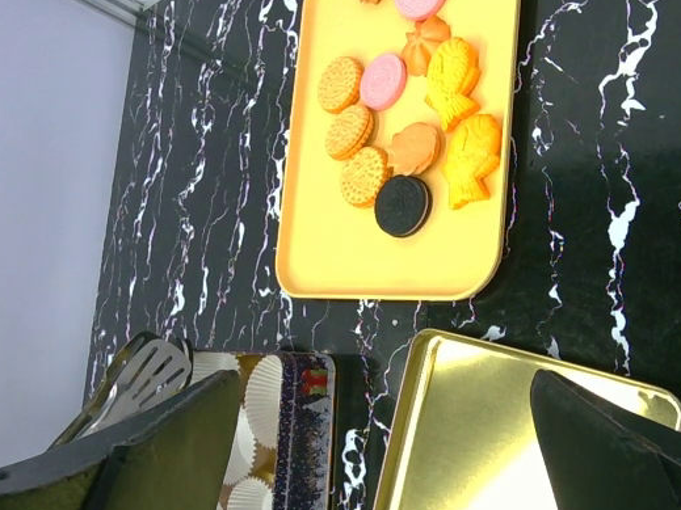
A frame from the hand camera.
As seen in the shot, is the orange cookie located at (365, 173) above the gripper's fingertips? Yes.
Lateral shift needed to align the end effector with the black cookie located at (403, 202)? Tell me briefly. 13mm right, approximately.
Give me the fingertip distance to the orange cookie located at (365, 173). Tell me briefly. 282mm.
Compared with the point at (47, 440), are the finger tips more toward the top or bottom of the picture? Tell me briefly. The finger tips are nearer the top of the picture than the point at (47, 440).
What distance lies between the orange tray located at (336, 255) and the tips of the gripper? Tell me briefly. The fingertips are 291mm from the orange tray.
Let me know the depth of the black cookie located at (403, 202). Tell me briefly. Estimated at 375mm.
